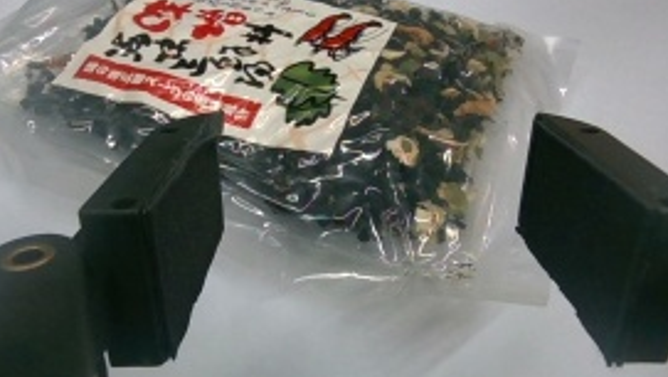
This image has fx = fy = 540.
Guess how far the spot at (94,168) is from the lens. 0.193 metres
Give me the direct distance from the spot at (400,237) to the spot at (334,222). 0.023 metres
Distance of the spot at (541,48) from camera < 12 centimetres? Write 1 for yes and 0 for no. 0
